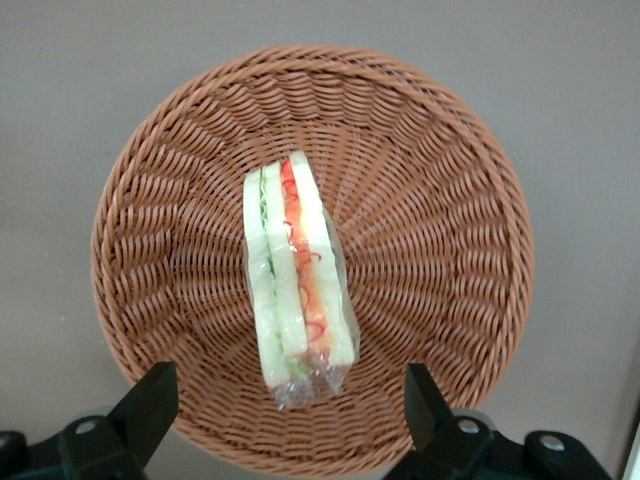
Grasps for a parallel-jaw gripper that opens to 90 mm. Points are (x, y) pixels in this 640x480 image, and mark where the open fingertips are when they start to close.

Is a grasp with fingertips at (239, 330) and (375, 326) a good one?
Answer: Yes

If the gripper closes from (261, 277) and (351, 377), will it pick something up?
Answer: No

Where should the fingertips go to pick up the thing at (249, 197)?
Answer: [[240, 311], [361, 293]]

